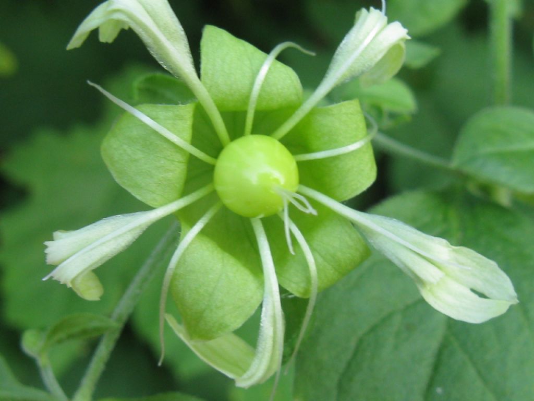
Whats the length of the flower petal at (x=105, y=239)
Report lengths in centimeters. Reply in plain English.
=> The length of the flower petal at (x=105, y=239) is about 1.7 cm.
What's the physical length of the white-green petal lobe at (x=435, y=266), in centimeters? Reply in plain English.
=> In real life, the white-green petal lobe at (x=435, y=266) is about 2.2 cm long.
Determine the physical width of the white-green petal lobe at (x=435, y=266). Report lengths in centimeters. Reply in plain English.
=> The breadth of the white-green petal lobe at (x=435, y=266) is about 0.5 cm.
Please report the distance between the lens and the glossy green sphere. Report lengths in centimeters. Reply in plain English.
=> The distance from the camera to the glossy green sphere is 10.4 cm.
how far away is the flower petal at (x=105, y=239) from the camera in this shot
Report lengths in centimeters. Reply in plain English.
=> The picture puts the flower petal at (x=105, y=239) at a depth of 10.1 cm.
